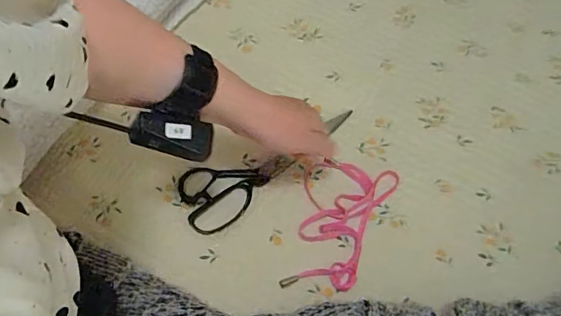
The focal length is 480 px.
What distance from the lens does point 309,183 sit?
21.97 inches

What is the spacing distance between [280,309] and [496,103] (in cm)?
38.4

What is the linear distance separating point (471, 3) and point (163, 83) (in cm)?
50.9

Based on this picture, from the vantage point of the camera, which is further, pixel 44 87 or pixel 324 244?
pixel 324 244

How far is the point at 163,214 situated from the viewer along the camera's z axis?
20.54 inches

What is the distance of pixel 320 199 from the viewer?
21.58 inches

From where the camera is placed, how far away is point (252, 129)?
1.502 ft

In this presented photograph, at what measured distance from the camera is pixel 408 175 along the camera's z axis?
578 mm

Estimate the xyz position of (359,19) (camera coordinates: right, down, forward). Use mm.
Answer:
(106, -191, 696)

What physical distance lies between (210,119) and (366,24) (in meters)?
0.35

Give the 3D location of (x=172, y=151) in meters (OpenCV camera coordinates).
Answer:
(-0.094, -0.006, 0.412)

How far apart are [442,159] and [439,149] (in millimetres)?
14

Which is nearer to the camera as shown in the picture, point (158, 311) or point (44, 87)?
point (44, 87)

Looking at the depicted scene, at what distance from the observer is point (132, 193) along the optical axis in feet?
1.73

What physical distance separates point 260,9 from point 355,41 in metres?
0.14

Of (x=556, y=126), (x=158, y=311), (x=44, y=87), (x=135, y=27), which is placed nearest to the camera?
(x=44, y=87)

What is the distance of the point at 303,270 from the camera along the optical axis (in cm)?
49.8

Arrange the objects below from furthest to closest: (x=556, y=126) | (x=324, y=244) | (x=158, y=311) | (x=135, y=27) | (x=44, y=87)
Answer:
(x=556, y=126) → (x=324, y=244) → (x=158, y=311) → (x=135, y=27) → (x=44, y=87)

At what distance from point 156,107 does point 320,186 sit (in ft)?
0.75

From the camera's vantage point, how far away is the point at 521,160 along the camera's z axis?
609 mm

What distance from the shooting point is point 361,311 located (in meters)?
0.41

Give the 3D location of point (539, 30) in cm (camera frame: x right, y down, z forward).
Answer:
(34.8, -17.1, 70.8)
